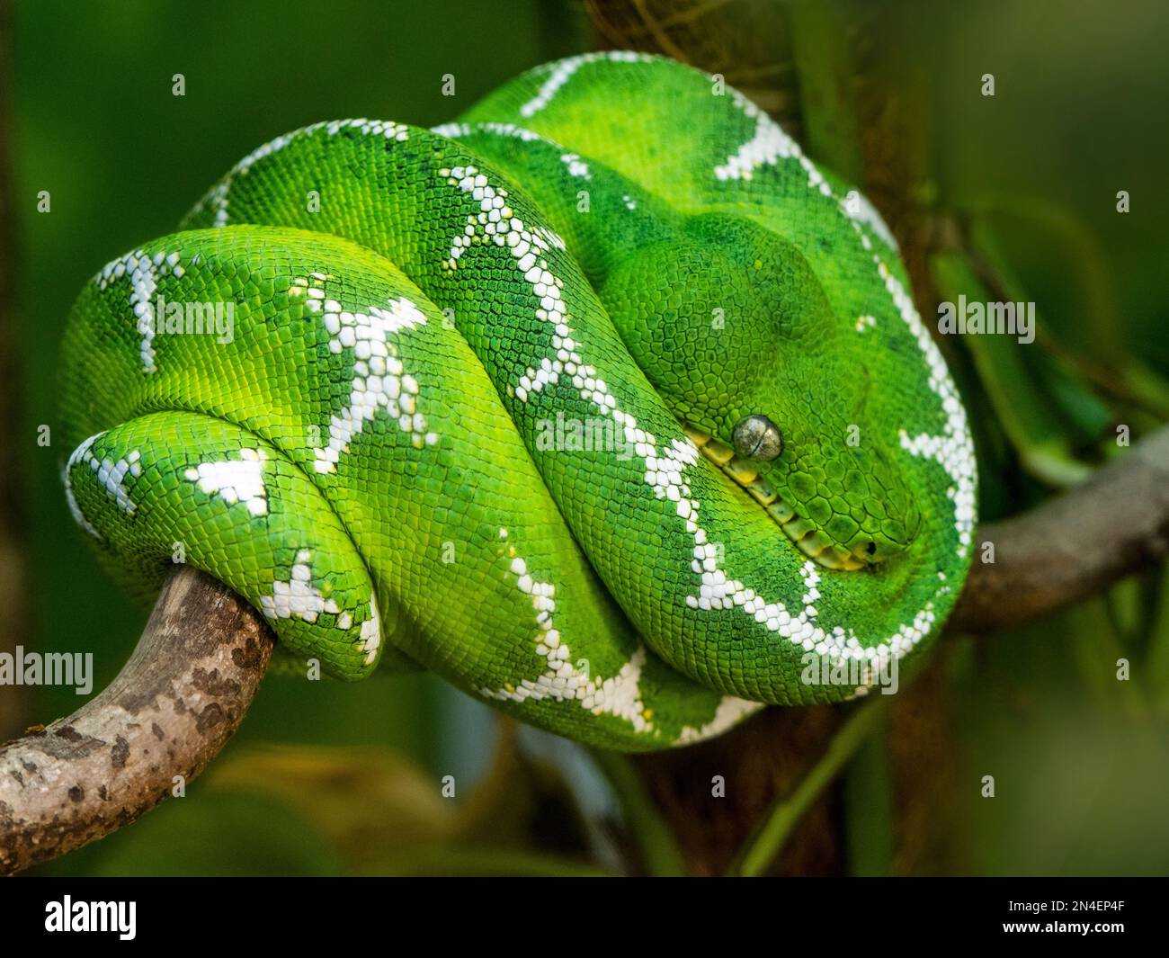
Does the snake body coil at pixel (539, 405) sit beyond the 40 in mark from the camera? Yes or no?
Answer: No.
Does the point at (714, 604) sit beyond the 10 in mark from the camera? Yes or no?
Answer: Yes.
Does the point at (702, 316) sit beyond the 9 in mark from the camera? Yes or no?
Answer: Yes.
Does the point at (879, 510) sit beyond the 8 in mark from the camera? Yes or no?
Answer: Yes.
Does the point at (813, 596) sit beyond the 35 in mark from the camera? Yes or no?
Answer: No.
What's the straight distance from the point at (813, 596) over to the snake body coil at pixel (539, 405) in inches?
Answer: 3.4 in.
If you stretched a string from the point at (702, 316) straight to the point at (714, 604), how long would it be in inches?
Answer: 3.0 in.
